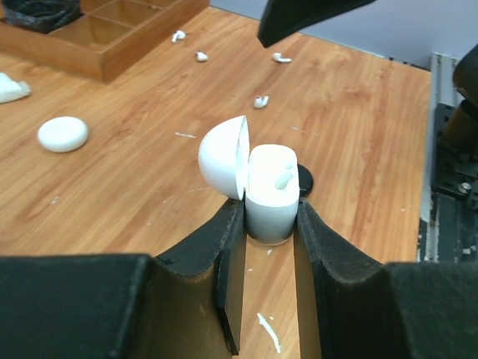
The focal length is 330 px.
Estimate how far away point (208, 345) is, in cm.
7.2
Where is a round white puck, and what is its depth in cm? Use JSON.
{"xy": [63, 133], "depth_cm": 35.7}
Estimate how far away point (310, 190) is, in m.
0.36
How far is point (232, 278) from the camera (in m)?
0.09
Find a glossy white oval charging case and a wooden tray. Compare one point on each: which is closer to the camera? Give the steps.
Glossy white oval charging case: pixel (262, 175), depth ≈ 12.7 cm
Wooden tray: pixel (119, 28), depth ≈ 49.4 cm
Compare the depths: 12.7 < 49.4
Answer: glossy white oval charging case
